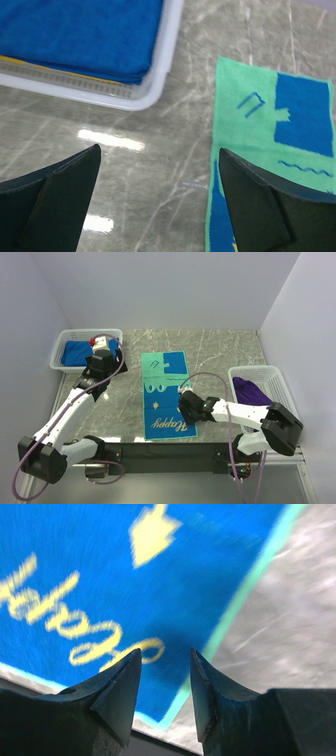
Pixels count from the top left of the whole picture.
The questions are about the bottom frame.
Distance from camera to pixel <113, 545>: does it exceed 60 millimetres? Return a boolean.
True

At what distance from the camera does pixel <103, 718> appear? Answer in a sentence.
I'd say 70 millimetres.

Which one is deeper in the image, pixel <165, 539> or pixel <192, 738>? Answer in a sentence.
Pixel <192, 738> is the more distant one.

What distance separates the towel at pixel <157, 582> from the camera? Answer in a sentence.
I'd estimate 136 millimetres.

